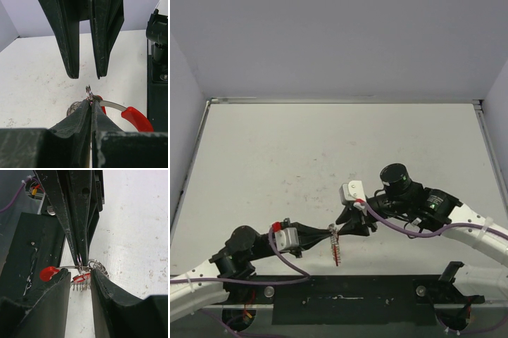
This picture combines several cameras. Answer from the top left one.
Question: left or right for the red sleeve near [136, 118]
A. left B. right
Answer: B

